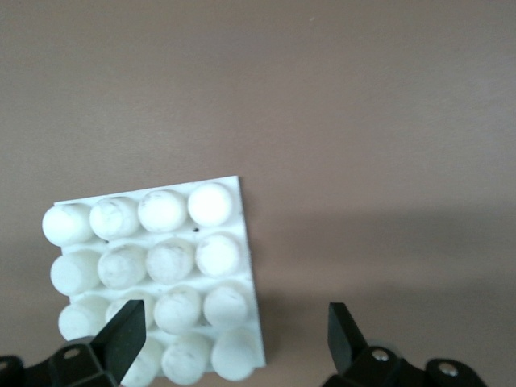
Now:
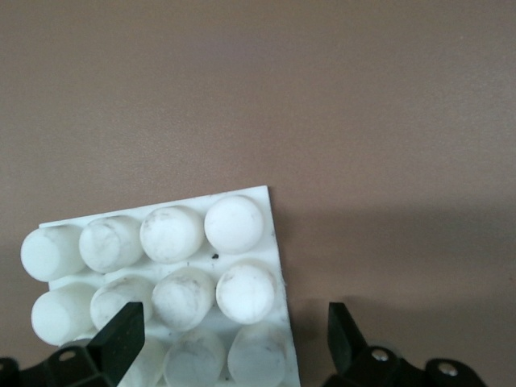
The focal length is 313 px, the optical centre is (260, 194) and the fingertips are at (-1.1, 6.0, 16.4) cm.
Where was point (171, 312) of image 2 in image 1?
[161, 270]
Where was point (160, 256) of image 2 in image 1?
[153, 228]
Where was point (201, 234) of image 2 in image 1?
[186, 212]
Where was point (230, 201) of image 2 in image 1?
[208, 187]
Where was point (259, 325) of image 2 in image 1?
[227, 280]
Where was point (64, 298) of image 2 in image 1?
[76, 259]
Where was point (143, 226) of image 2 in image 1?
[141, 205]
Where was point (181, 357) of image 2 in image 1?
[168, 304]
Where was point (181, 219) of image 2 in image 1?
[170, 200]
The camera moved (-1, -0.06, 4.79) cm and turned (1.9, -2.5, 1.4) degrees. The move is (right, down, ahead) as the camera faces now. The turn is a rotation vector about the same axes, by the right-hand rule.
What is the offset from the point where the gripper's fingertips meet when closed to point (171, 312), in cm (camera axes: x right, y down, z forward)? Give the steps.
In image 1: (161, 270)
Lens distortion: small
Corrected for the turn = (161, 270) rotated by (-1.9, 2.5, -1.4) degrees = (177, 282)
Shift in y = 282 - 312 = -30 px
Pixels from centre = 282 - 194 = 88 px
Depth = (focal length × move down - pixels from centre × move ahead) / shift = (313 × (-0.06) - 88 × 4.79) / (-30) = (-18.78 - 421.52) / (-30) = -440.3 / (-30) = 14.7 cm
Right of the camera = (x - centre x) × depth / focal length = (171 - 260) × 14.7 / 313 = -4.2 cm
Down from the camera = (y - centre y) × depth / focal length = (312 - 194) × 14.7 / 313 = 5.5 cm
Offset = (right, down, depth) - fingertips = (-4.2, 5.5, 14.7) - (-1.1, 6.0, 16.4) = (-3.1, -0.5, -1.7) cm
If I closed now, would that point be between the fingertips? maybe
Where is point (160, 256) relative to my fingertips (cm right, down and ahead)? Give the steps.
In image 1: (153, 228)
Lens distortion: small
Corrected for the turn = (153, 228) rotated by (-1.9, 2.5, -1.4) degrees = (169, 240)
Shift in y = 240 - 256 = -16 px
Pixels from centre = 240 - 194 = 46 px
Depth = (focal length × move down - pixels from centre × move ahead) / shift = (313 × (-0.06) - 46 × 4.79) / (-16) = (-18.78 - 220.34) / (-16) = -239.12 / (-16) = 14.9 cm
Right of the camera = (x - centre x) × depth / focal length = (160 - 260) × 14.9 / 313 = -4.8 cm
Down from the camera = (y - centre y) × depth / focal length = (256 - 194) × 14.9 / 313 = 3.0 cm
Offset = (right, down, depth) - fingertips = (-4.8, 3.0, 14.9) - (-1.1, 6.0, 16.4) = (-3.7, -3.0, -1.5) cm
If I closed now, would that point be between the fingertips? no
